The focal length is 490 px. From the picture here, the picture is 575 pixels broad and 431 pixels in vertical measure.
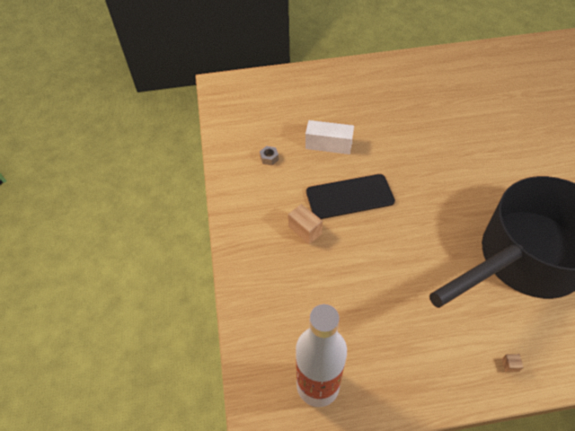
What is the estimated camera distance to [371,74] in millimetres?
1071

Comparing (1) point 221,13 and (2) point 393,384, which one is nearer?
(2) point 393,384

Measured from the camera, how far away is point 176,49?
2.12 metres

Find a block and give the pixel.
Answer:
[512,363]

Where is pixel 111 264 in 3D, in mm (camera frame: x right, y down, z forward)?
(-626, 174, 1746)

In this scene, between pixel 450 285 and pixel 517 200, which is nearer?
pixel 450 285

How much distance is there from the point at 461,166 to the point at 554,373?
15.34 inches

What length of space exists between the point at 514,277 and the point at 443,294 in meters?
0.19

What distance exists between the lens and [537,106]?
1003 mm

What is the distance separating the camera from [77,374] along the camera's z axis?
1520mm

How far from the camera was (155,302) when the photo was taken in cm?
165.7

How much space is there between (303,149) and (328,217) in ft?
0.55

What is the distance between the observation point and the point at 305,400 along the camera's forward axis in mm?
670

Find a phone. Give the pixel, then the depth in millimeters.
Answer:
(349, 196), 869 millimeters

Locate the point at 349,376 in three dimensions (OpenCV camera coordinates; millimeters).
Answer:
(87, 228, 694)

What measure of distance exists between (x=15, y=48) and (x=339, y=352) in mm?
2623

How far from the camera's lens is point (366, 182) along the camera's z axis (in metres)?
0.89

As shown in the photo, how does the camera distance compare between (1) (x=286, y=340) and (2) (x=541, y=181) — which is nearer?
(1) (x=286, y=340)

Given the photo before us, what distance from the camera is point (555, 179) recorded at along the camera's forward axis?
772 millimetres
